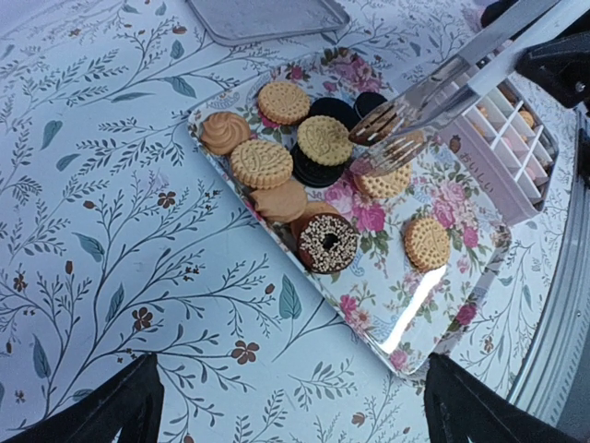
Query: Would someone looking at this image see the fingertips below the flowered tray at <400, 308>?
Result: Yes.
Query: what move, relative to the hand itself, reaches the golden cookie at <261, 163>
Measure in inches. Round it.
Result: 1 inch left; 1 inch up; 6 inches forward.
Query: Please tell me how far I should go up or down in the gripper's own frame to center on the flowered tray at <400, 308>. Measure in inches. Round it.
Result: The gripper should go 3 inches down.
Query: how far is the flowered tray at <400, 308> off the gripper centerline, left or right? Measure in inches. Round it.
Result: 3 inches right.
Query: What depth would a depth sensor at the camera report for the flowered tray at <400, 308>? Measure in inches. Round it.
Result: 10 inches.
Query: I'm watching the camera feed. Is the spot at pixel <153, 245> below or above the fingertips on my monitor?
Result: The spot at pixel <153, 245> appears above the fingertips in the frame.
